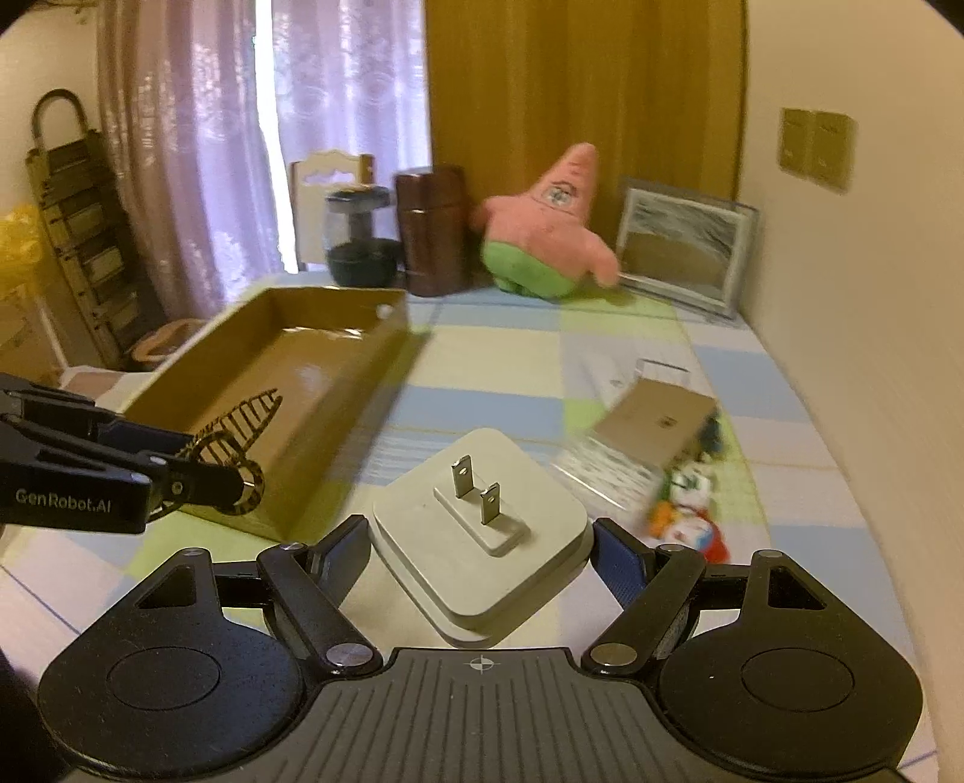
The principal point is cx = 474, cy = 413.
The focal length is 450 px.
Operator: Tell me the coordinates of the white plug adapter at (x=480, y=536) in the camera's frame of reference, where the axes are x right, y down, z forward, in cm.
Robot: (0.0, 3.2, 11.7)
